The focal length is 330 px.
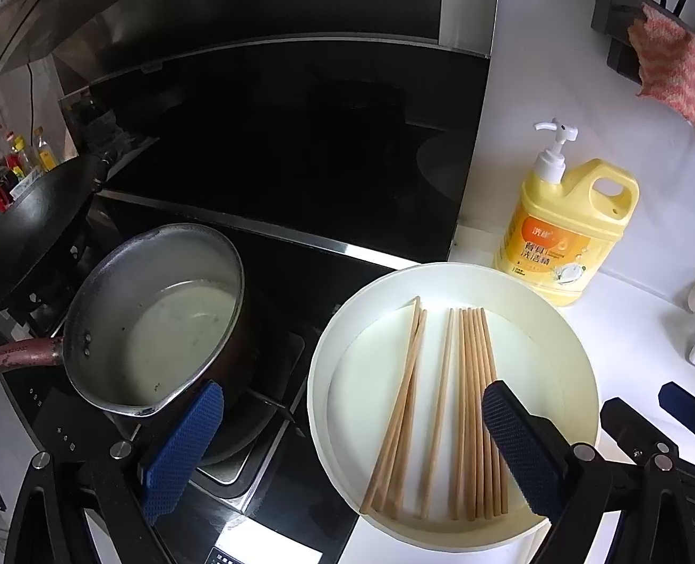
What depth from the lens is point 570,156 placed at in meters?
0.312

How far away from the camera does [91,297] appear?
256 millimetres

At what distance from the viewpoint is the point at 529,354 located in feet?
1.084

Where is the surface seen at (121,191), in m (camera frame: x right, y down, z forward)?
(-0.537, -0.219, 0.618)

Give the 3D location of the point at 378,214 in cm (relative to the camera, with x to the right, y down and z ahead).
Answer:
(3.9, -8.6, 40.6)

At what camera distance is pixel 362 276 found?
0.440 metres

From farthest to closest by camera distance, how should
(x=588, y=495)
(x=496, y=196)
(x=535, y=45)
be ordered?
(x=496, y=196) → (x=535, y=45) → (x=588, y=495)

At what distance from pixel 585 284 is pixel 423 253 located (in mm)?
229

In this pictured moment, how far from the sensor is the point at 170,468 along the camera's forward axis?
0.069 metres

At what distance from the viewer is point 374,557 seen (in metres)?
0.225

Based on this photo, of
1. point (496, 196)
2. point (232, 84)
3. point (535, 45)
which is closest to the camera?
point (535, 45)

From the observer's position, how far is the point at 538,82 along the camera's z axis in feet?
0.883

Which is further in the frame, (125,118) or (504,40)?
(125,118)

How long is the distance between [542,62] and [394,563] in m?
0.536

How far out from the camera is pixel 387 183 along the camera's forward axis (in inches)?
14.39

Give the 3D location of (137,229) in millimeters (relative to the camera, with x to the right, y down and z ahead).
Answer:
(-419, -107, 547)

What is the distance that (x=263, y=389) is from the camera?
0.939 ft

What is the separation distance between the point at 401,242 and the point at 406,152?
0.132m

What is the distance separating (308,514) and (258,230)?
41.0 cm

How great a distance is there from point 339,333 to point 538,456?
0.838ft

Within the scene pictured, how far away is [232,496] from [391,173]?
38.7cm

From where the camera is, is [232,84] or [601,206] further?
[232,84]
